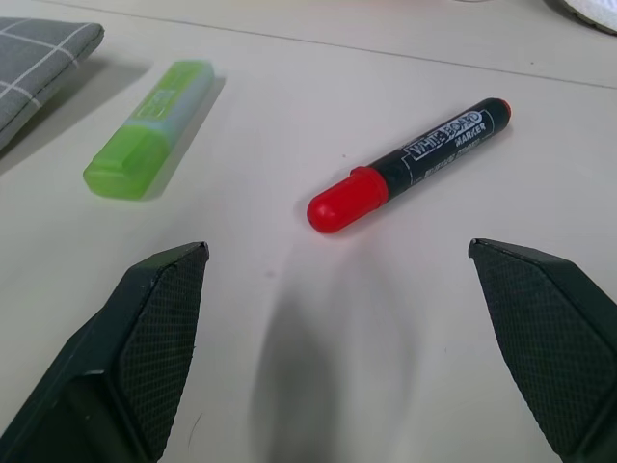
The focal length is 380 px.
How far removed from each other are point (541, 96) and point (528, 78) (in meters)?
0.03

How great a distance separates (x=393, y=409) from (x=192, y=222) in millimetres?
106

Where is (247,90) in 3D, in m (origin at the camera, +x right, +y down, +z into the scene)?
(-0.035, -0.089, 0.240)

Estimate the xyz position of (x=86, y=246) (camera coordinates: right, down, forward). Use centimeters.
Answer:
(-8.8, 0.6, 15.2)

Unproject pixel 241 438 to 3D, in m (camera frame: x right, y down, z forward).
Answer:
(-0.018, 0.060, 0.109)

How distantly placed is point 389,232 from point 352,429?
3.16 inches

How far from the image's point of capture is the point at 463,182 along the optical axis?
0.590 feet

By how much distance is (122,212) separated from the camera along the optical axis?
0.17 meters

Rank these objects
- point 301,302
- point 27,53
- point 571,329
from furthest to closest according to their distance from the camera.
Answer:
point 27,53 > point 301,302 > point 571,329

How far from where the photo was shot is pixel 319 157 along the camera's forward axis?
0.19 m

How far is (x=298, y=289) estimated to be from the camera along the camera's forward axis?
0.14 meters

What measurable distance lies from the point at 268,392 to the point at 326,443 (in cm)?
2.3

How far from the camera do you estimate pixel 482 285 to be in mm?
96

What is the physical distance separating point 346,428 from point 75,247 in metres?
0.12

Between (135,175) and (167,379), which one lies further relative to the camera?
(135,175)

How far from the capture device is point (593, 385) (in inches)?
2.37

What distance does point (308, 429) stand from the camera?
113mm

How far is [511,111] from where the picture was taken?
0.21 meters

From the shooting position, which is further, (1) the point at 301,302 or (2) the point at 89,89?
(2) the point at 89,89

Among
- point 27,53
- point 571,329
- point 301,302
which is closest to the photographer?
point 571,329

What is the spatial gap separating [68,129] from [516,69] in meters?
0.29

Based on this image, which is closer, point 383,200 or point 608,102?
point 383,200

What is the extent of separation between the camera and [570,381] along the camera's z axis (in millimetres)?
65
